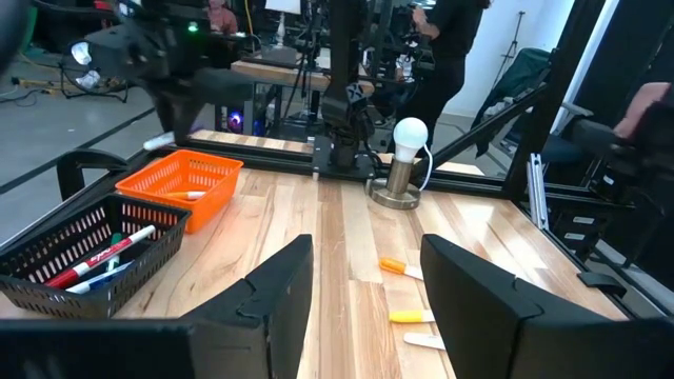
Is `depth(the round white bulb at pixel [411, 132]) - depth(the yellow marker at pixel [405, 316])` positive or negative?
Positive.
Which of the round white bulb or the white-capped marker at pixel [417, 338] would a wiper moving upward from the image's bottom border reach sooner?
The white-capped marker.
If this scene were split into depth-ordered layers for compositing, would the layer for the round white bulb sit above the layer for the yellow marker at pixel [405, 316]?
No.
